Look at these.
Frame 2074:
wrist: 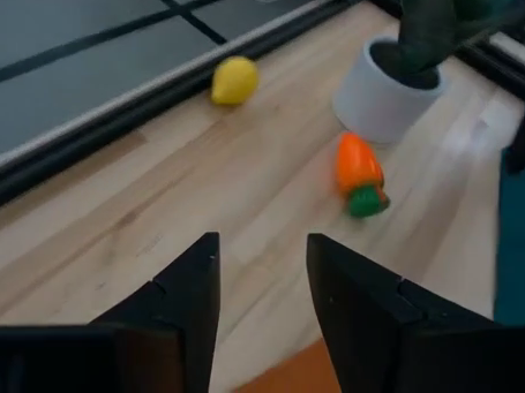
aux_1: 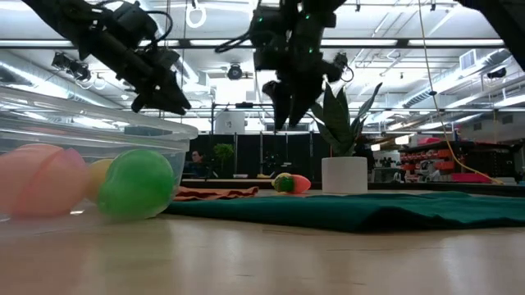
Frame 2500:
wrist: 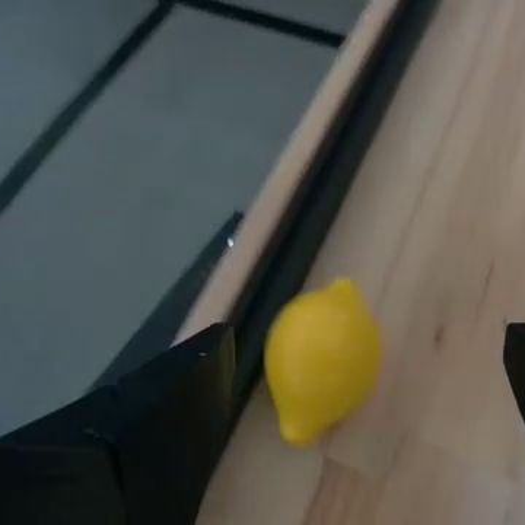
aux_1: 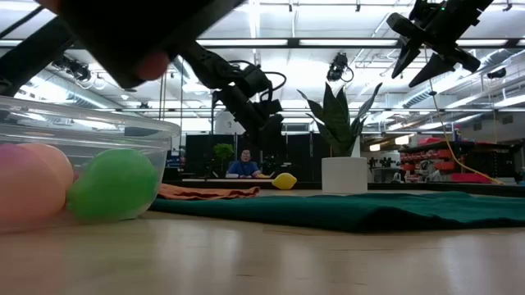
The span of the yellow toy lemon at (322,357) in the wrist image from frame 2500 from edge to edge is 47 millimetres.
